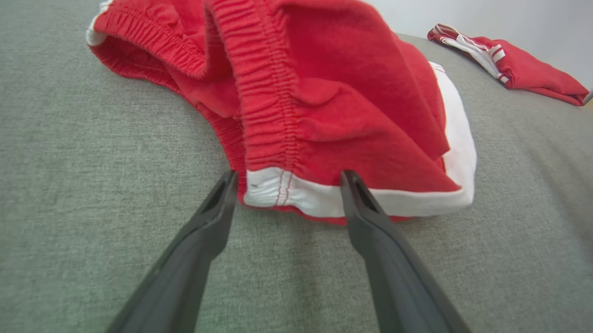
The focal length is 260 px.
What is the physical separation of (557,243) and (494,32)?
0.720m

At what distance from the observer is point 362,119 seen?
3.95 inches

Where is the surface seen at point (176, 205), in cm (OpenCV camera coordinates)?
(-5.5, 1.8, 11.5)

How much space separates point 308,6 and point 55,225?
0.133 m

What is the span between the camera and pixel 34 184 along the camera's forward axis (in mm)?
103

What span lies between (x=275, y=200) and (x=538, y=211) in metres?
0.201

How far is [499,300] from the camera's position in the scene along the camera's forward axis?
0.445 feet

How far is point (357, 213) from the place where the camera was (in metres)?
0.082

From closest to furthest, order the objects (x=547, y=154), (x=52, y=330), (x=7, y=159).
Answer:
(x=52, y=330) → (x=7, y=159) → (x=547, y=154)

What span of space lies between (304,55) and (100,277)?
4.55 inches

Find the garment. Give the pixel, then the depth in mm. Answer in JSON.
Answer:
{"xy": [328, 92], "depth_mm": 98}

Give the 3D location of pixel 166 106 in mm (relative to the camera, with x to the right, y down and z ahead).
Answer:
(-77, -35, 146)

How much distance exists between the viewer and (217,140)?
14.1 cm

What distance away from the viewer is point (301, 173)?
10.3 centimetres

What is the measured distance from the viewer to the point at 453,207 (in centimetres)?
13.0

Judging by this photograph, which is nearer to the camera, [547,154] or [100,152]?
[100,152]

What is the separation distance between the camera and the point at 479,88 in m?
0.292
